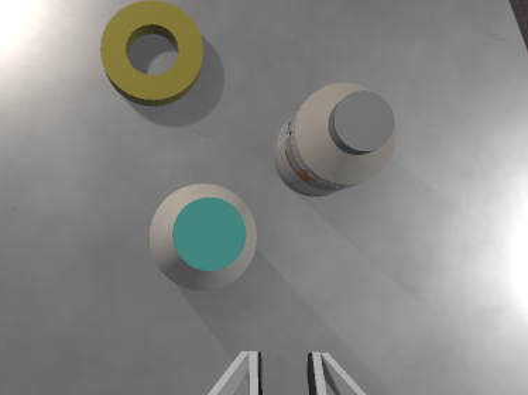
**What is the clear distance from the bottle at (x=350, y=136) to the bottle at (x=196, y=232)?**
approximately 4.3 cm

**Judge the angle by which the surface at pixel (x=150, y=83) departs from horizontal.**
approximately 0 degrees

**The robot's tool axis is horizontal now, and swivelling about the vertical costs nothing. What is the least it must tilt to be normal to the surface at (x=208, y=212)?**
approximately 90 degrees

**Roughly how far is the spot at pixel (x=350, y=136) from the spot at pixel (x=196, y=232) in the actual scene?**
approximately 9.8 cm

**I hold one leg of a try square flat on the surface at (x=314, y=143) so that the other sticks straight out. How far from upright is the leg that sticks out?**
approximately 57 degrees

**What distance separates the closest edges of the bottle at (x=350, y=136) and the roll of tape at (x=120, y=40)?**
approximately 6.2 cm

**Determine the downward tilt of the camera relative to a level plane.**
approximately 81 degrees

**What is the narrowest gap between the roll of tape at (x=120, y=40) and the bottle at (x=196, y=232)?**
approximately 6.3 cm

